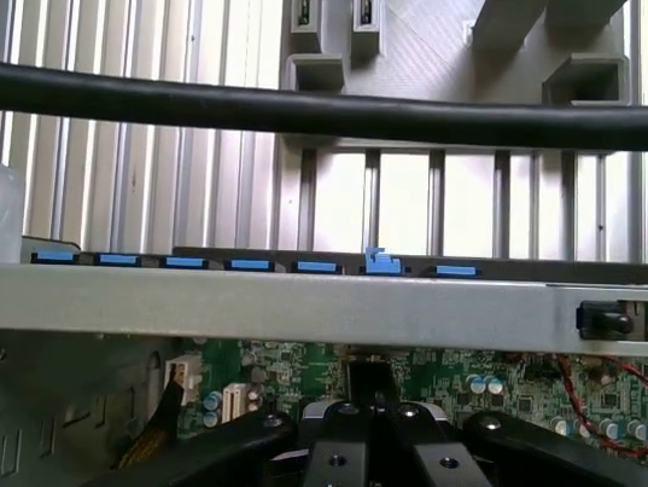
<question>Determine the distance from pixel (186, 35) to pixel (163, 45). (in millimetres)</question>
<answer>16 mm</answer>
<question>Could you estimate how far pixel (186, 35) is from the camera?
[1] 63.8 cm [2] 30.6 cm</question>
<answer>2</answer>
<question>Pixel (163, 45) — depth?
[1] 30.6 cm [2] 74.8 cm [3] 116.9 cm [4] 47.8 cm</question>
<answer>1</answer>
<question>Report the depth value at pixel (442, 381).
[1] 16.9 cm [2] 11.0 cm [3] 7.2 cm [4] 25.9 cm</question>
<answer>4</answer>
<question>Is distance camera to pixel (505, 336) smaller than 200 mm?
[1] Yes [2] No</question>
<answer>1</answer>
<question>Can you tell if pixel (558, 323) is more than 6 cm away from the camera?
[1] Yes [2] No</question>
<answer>1</answer>
